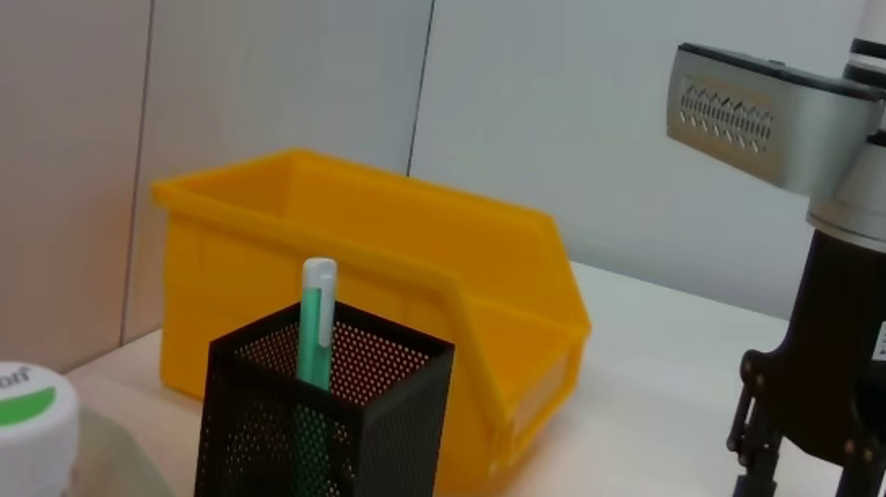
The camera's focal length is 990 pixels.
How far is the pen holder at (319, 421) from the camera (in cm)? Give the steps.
Physical span ≈ 9.5 cm
Opposite edges: (205, 403), (444, 403)
Apparent span = 444 − 205 = 239 px
Distance from the camera = focal length × physical span / apparent span = 990 × 9.5 / 239 = 39.4 cm
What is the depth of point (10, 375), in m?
0.198
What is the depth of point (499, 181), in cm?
94.9
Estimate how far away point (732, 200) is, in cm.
87.8
